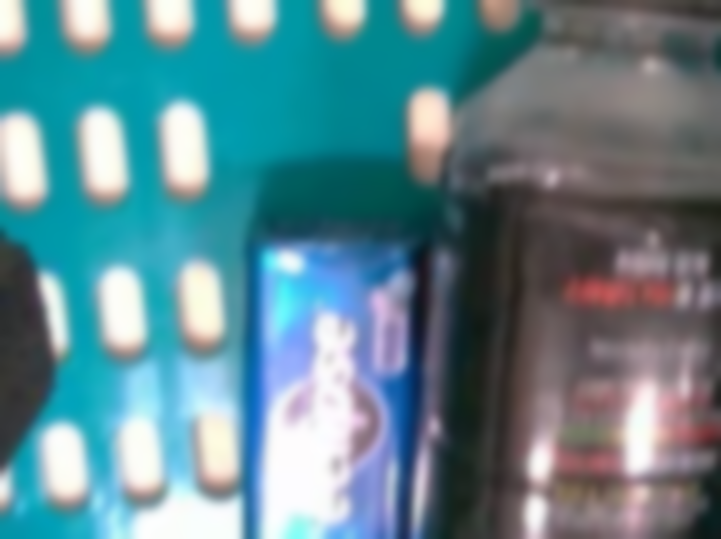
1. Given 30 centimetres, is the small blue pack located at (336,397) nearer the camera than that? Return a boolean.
true
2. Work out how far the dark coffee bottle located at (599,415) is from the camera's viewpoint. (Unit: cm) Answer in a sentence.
The z-distance from the camera to the dark coffee bottle located at (599,415) is 17.9 centimetres.
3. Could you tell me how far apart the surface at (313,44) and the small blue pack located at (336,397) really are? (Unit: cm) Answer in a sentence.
The actual distance between the surface at (313,44) and the small blue pack located at (336,397) is close to 7.9 centimetres.
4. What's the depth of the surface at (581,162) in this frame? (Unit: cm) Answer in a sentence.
The surface at (581,162) lies at roughly 17.0 centimetres from the camera.
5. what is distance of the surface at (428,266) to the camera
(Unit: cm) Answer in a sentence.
The camera is separated from the surface at (428,266) by 21.8 centimetres.
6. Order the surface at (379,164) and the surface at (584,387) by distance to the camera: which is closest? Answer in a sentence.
Comparing the surface at (379,164) with the surface at (584,387), the nearer to the camera is the surface at (584,387).
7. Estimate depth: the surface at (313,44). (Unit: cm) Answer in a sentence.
Relative to the camera, the surface at (313,44) sits at a depth of 22.5 centimetres.
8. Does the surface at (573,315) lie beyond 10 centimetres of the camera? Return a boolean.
true
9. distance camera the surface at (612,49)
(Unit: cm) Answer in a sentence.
In camera coordinates, the surface at (612,49) has a depth of 17.8 centimetres.
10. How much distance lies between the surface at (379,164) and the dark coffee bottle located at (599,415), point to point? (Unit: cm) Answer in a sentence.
The Euclidean distance from the surface at (379,164) to the dark coffee bottle located at (599,415) measures 8.4 centimetres.
